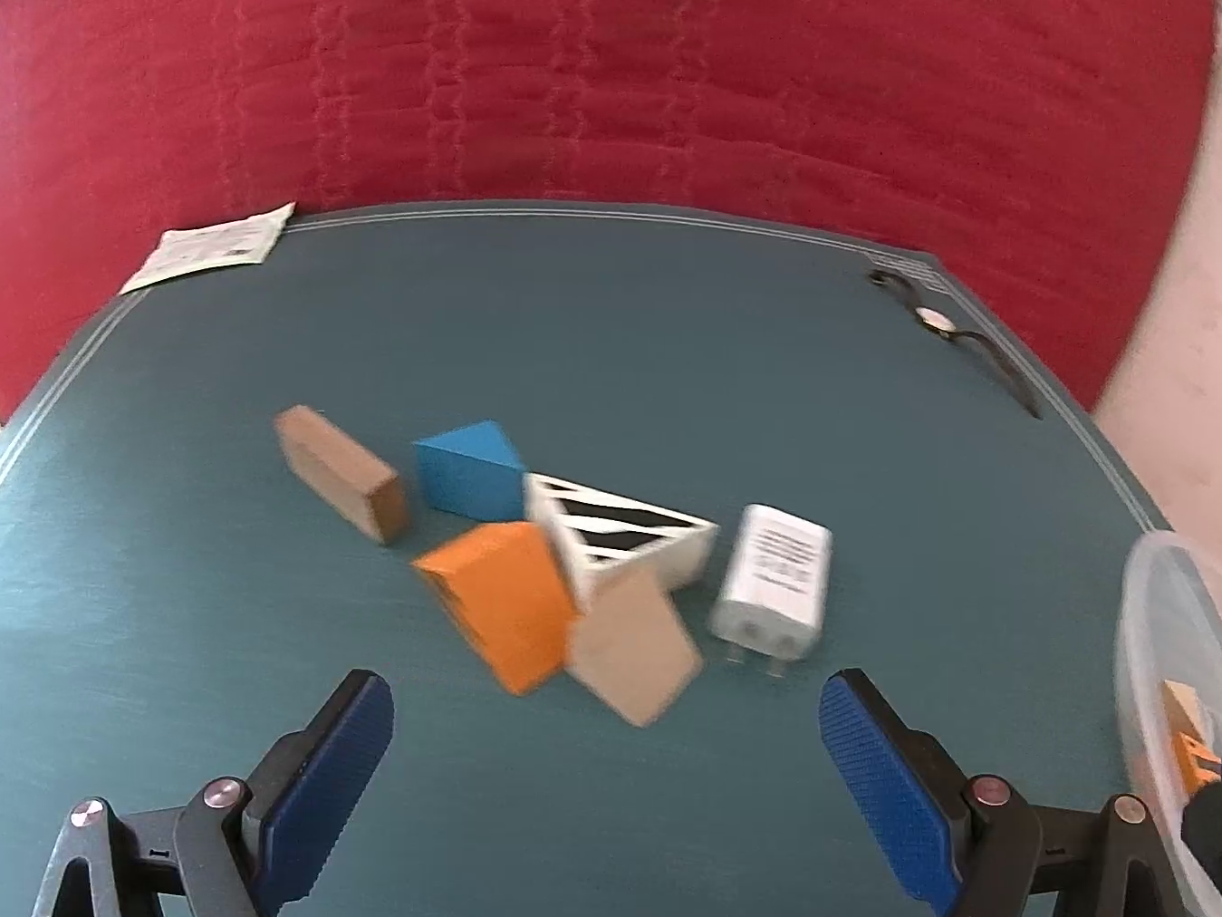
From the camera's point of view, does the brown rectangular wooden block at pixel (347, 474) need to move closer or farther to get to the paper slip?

Farther.

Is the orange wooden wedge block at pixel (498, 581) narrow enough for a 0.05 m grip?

Yep.

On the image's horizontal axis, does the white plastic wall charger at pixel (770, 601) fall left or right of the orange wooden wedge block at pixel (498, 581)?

Right.

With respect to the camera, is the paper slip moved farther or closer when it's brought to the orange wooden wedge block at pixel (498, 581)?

Closer.

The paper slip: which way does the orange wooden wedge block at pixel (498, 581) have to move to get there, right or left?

Left.

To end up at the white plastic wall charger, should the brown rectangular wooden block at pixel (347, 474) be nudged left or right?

Right.

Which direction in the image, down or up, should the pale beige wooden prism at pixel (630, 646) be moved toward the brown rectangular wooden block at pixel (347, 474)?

Up.

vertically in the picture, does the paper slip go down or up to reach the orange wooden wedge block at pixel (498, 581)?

Down.

